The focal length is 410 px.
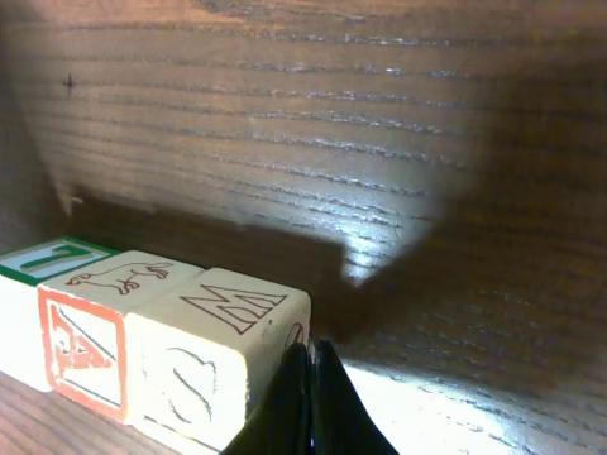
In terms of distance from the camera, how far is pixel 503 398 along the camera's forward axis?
86 mm

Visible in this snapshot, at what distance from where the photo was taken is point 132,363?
0.091 meters

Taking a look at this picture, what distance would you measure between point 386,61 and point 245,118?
3.5cm

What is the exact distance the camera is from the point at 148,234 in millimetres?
119

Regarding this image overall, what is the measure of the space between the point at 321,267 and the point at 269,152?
0.030 meters

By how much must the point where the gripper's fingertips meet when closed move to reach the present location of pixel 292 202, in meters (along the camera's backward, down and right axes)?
(-0.003, -0.040, -0.002)

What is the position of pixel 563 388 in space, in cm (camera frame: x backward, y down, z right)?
(-8.1, 3.2, 5.2)

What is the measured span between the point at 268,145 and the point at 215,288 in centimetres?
3.7

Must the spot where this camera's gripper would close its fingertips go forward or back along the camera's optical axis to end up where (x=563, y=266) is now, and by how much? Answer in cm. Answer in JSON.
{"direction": "back", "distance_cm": 1.8}

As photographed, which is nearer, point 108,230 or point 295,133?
point 295,133

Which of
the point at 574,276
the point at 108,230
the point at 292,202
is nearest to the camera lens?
the point at 574,276

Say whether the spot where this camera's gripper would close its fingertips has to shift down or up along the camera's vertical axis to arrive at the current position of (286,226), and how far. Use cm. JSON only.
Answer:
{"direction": "up", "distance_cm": 3.5}

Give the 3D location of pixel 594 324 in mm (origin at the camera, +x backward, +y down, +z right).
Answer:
(-76, 18, 54)

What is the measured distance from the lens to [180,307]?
92 millimetres

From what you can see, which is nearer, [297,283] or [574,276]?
[574,276]

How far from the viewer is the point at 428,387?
93 mm

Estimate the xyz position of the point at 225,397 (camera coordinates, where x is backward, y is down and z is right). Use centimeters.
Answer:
(-8.3, 3.4, -1.6)

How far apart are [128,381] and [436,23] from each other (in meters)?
0.099

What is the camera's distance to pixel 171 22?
101 mm

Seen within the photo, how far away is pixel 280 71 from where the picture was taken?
0.092 m

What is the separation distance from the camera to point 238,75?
0.316ft

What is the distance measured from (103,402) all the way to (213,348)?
0.039 metres

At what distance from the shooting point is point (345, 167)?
9.0cm

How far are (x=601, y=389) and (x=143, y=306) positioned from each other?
9.5 centimetres

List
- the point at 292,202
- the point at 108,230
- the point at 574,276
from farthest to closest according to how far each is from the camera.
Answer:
1. the point at 108,230
2. the point at 292,202
3. the point at 574,276

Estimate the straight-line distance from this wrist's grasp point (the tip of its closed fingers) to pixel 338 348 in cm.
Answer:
1.2

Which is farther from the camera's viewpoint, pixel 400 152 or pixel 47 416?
pixel 47 416
